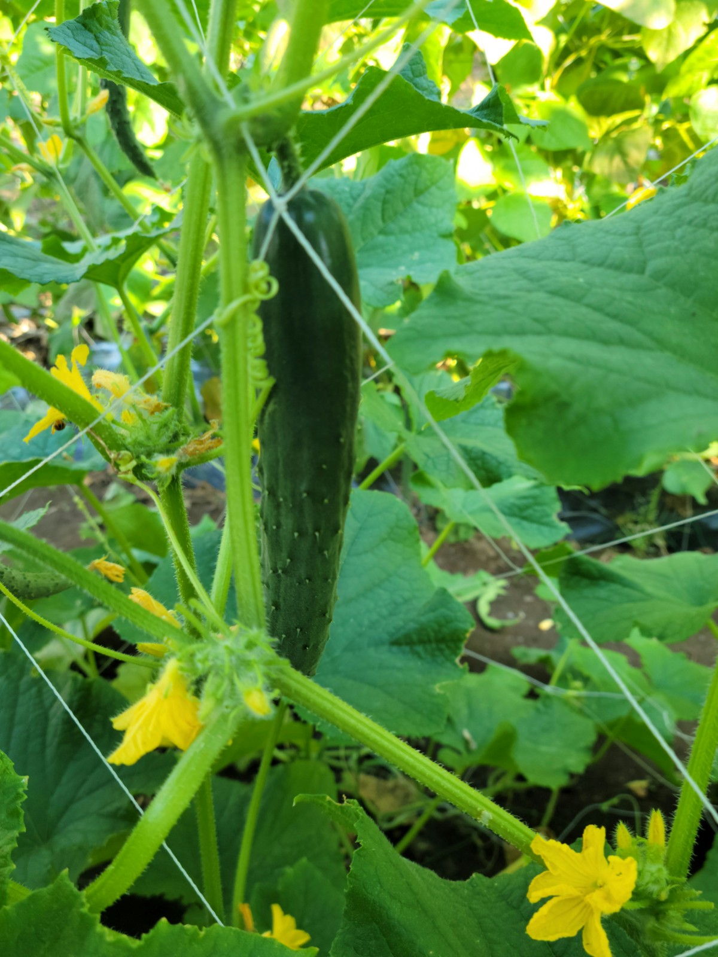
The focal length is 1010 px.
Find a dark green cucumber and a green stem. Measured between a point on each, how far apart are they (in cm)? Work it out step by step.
Dark green cucumber: pixel (307, 422), depth ≈ 38.4 cm
Green stem: pixel (239, 389), depth ≈ 34.3 cm
Gap across the image ≈ 2.3 cm
Depth gap = 38.4 - 34.3 = 4.1 cm
Straight-line distance = √(gap across the image² + depth gap²) = √(2.3² + 4.1²) = 4.7 cm
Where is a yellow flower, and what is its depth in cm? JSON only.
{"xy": [158, 718], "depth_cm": 35.8}
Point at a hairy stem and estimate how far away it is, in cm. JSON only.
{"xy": [404, 757], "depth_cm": 38.2}
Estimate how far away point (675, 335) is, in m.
0.36
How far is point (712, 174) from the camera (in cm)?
39.2
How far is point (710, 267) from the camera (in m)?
0.38
